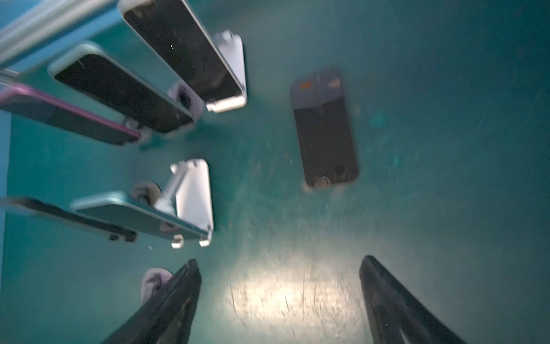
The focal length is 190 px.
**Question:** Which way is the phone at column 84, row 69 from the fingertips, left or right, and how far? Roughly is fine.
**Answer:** Left: 20 centimetres

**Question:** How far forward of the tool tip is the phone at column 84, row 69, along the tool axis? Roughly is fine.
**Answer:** About 17 centimetres

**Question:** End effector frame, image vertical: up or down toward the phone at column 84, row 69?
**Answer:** Up

